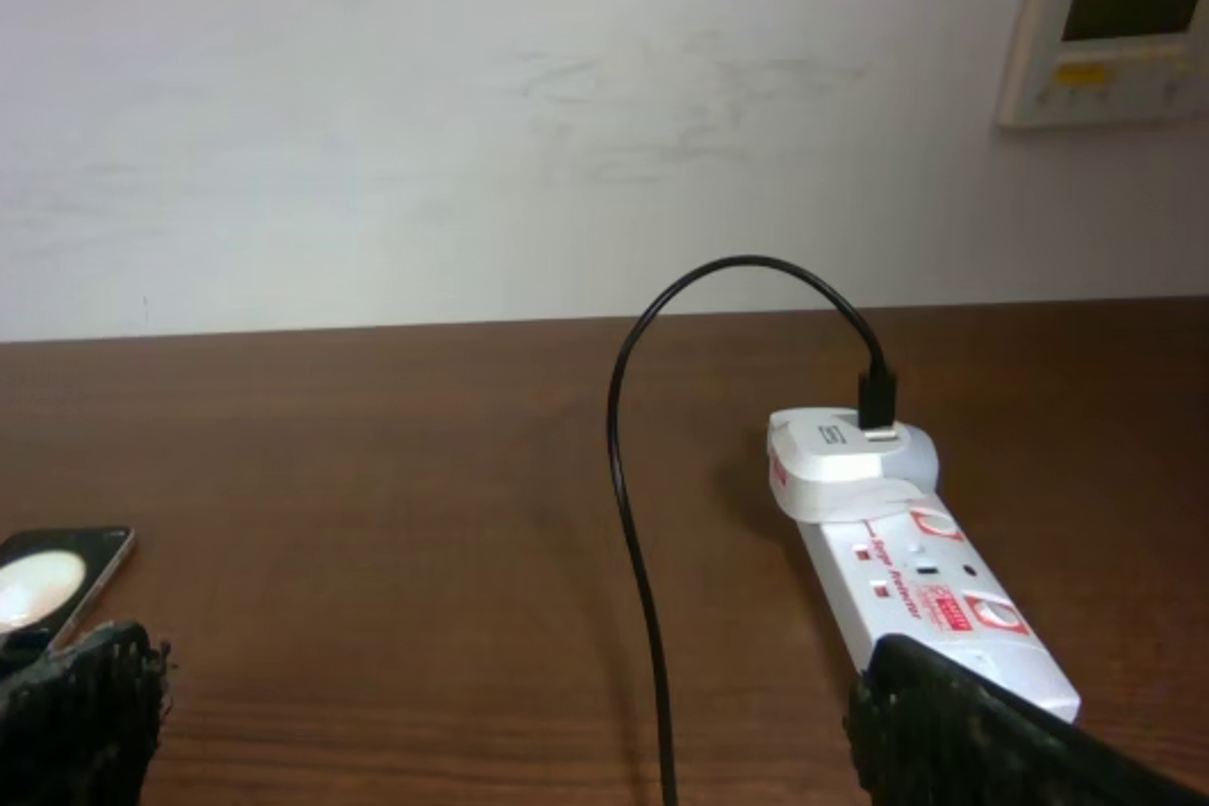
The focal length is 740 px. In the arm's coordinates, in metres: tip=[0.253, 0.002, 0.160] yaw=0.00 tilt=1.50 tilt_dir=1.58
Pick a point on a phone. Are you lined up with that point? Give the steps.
Phone: pixel (7, 615)
Spot straight below the gripper: below the image
Error right in the image ~ -0.255 m
Error up in the image ~ 0.186 m
Image right, in the arm's axes = (cos(yaw), sin(yaw)) = (cos(0.00), sin(0.00)) = (1.000, 0.000)
Image up, in the arm's axes = (-sin(yaw), cos(yaw)) = (0.000, 1.000)
Move = error right * image right + error up * image up = -0.255 * (1.000, 0.000) + 0.186 * (0.000, 1.000) = (-0.255, 0.186) m
Target = tip + move = (0.253, 0.002) + (-0.255, 0.186) = (-0.002, 0.188) m
Distance to move = sqrt((-0.255)**2 + 0.186**2) = 0.316 m
Lined up (within 0.02 m)? 0.316 >= 0.02, so no
